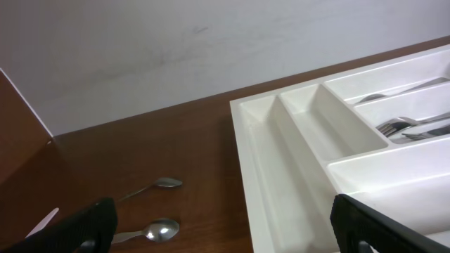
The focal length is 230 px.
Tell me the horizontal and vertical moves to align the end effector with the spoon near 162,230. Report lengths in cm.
left by 7.9cm, down by 17.0cm
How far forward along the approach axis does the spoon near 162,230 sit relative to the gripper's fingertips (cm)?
12.7cm
